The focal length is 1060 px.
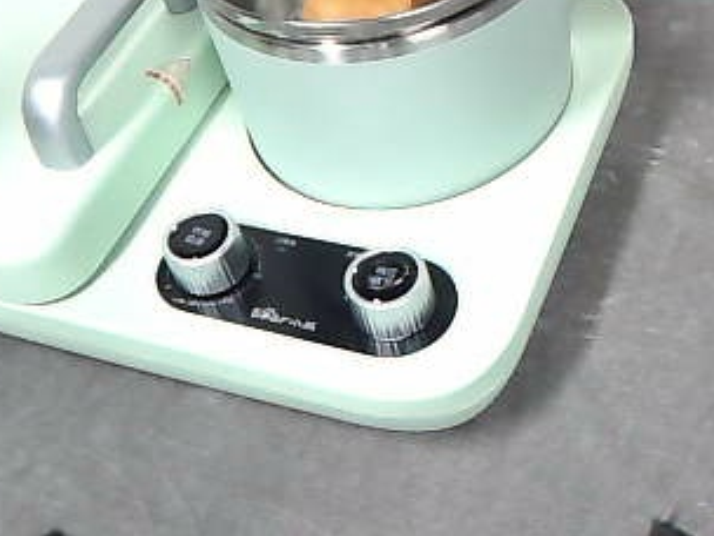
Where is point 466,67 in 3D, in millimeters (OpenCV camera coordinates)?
(41, -76, 403)

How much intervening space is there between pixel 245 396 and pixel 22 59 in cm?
20.9

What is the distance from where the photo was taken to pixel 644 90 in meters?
0.548

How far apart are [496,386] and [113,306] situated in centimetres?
16.6

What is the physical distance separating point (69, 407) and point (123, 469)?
0.048 meters

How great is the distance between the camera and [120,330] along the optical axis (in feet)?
1.454

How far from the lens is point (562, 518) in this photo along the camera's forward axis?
0.405 metres

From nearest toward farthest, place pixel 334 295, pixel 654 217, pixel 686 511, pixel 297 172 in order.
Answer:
pixel 686 511, pixel 334 295, pixel 297 172, pixel 654 217

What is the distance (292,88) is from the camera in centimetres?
41.5

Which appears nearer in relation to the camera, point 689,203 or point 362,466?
point 362,466

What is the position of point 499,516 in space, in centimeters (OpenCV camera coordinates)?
(5.6, 9.7, 41.1)

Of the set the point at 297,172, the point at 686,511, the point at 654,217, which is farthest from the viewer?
the point at 654,217

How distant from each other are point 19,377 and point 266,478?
144mm

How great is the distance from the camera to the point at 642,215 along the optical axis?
495 mm

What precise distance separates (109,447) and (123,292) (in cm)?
7.2

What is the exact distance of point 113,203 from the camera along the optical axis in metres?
0.465

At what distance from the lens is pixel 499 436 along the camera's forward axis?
1.425 feet

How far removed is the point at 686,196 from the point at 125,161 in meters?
0.258

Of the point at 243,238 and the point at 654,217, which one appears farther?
the point at 654,217

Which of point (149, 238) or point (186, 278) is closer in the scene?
point (186, 278)

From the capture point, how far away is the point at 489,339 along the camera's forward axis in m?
0.401

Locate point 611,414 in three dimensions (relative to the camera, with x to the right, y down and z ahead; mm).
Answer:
(104, 60, 431)

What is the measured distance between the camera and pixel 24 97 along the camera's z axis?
0.449 meters
